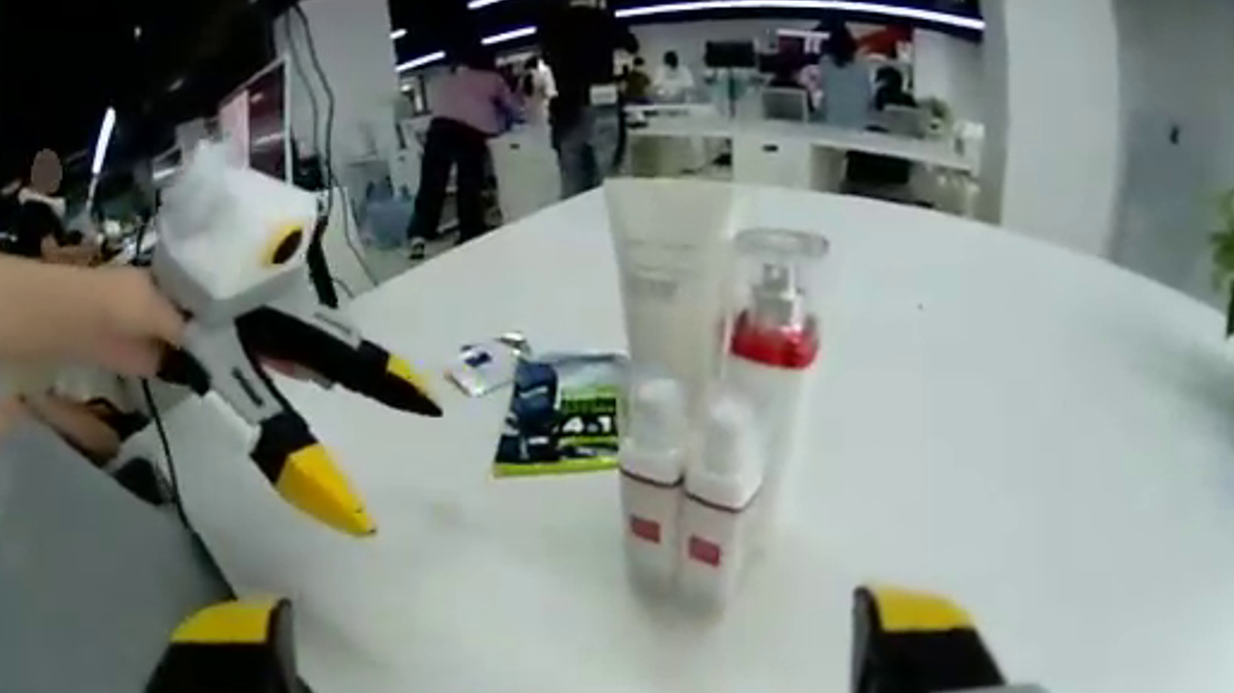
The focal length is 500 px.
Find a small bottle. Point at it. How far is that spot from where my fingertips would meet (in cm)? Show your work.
Where the fingertips would meet: at (615, 581), depth ≈ 12.8 cm
Small bottle: at (655, 420), depth ≈ 19.0 cm
Forward = object depth - fingertip depth = 19.0 - 12.8 = 6.2 cm
Right of the fingertips ≈ 2.0 cm
Down from the fingertips ≈ -3.9 cm
Total distance = sqrt(forward^2 + right^2 + down^2) = sqrt(6.2^2 + 2.0^2 + (-3.9)^2) = 7.6 cm
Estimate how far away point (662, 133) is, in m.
2.46
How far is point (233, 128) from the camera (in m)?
0.64
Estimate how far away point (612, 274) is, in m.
0.62
